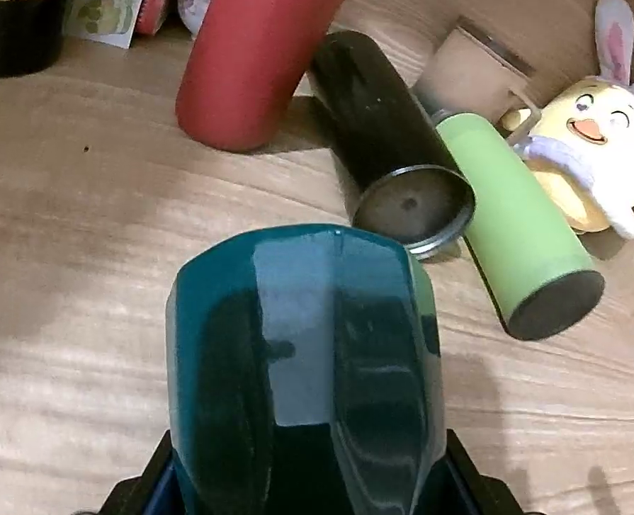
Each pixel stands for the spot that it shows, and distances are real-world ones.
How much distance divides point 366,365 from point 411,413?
1.4 cm

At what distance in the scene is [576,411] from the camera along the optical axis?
227mm

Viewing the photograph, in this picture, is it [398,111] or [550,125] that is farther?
[550,125]

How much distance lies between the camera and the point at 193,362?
0.088 meters

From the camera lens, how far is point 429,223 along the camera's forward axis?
0.744 ft

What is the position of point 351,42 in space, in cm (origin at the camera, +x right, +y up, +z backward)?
(2.5, 15.9, -29.2)

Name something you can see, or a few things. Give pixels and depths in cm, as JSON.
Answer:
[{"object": "glossy dark teal faceted cup", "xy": [305, 409], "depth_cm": 7.8}]

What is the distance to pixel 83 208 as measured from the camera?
16.2 centimetres

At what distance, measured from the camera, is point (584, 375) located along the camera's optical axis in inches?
10.14

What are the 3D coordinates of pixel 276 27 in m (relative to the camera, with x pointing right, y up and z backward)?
(-0.018, 0.108, -0.182)

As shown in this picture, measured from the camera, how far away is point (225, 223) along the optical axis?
0.636ft

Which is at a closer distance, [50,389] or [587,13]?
[50,389]

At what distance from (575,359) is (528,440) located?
11.2 cm

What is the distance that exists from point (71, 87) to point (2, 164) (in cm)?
8.4

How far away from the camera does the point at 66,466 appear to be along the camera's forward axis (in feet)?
0.319

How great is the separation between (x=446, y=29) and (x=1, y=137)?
0.409 metres

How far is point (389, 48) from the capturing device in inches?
16.36

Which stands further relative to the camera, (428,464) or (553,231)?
(553,231)
